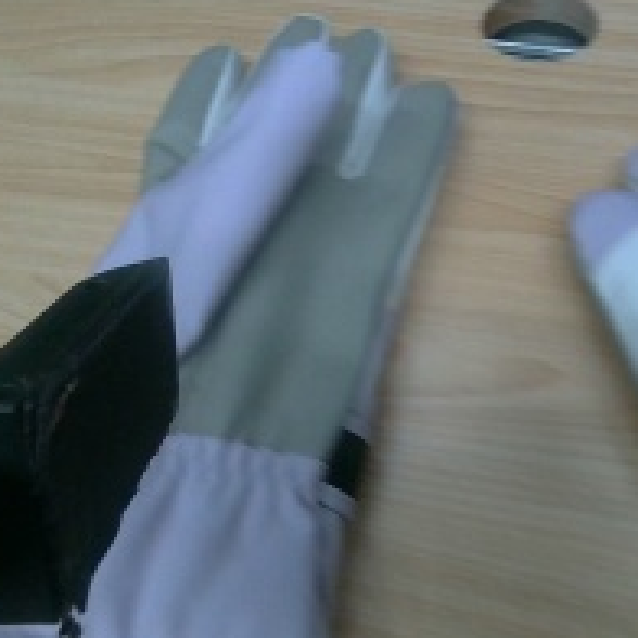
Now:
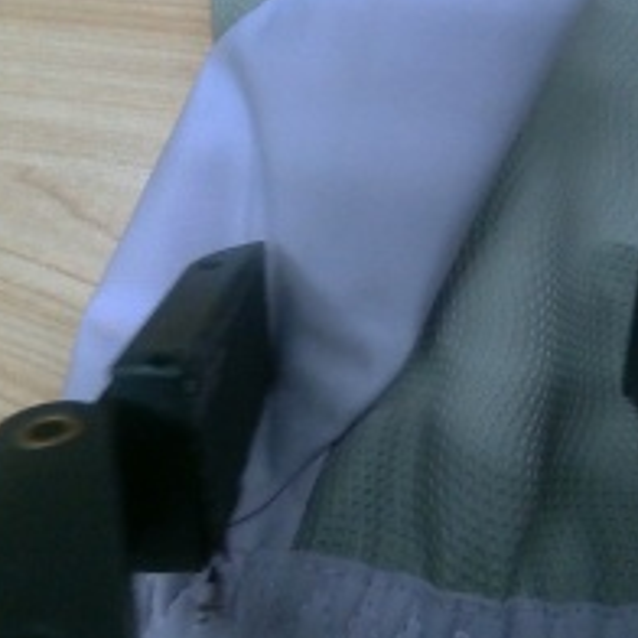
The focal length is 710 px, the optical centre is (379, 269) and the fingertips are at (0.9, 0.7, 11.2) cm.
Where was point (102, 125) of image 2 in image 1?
[82, 251]
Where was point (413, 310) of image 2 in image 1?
[200, 313]
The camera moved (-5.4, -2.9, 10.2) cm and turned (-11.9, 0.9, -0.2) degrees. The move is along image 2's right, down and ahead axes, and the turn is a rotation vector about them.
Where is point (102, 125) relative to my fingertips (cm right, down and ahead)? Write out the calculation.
In image 1: (82, 251)
Lens distortion: small
Without the rotation = (82, 251) rotated by (11.9, -0.9, 0.2) degrees = (61, 99)
Shift in x = 61 - 102 = -41 px
Pixels from centre = 61 - 379 = -318 px
Depth = (focal length * move right - pixels from centre * move ahead) / shift = (710 * (-5.4) - (-318) * 10.2) / (-41) = (-3834 - (-3243.6)) / (-41) = -590.4 / (-41) = 14.4 cm
Right of the camera = (x - centre x) * depth / focal length = (102 - 379) * 14.4 / 710 = -5.6 cm
Down from the camera = (y - centre y) * depth / focal length = (125 - 269) * 14.4 / 710 = -2.9 cm
Offset = (right, down, depth) - fingertips = (-5.6, -2.9, 14.4) - (0.9, 0.7, 11.2) = (-6.5, -3.6, 3.2) cm
Would closing now pinch that exact spot? no
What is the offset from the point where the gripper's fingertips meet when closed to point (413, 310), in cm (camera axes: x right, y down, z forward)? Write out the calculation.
In image 1: (200, 313)
Lens distortion: small
Without the rotation = (200, 313) rotated by (11.9, -0.9, 0.2) degrees = (187, 164)
Shift in x = 187 - 413 = -226 px
Pixels from centre = 187 - 379 = -192 px
Depth = (focal length * move right - pixels from centre * move ahead) / shift = (710 * (-5.4) - (-192) * 10.2) / (-226) = (-3834 - (-1958.4)) / (-226) = -1875.6 / (-226) = 8.3 cm
Right of the camera = (x - centre x) * depth / focal length = (413 - 379) * 8.3 / 710 = 0.4 cm
Down from the camera = (y - centre y) * depth / focal length = (310 - 269) * 8.3 / 710 = 0.5 cm
Offset = (right, down, depth) - fingertips = (0.4, 0.5, 8.3) - (0.9, 0.7, 11.2) = (-0.5, -0.2, -2.9) cm
Would closing now pinch that exact spot? maybe
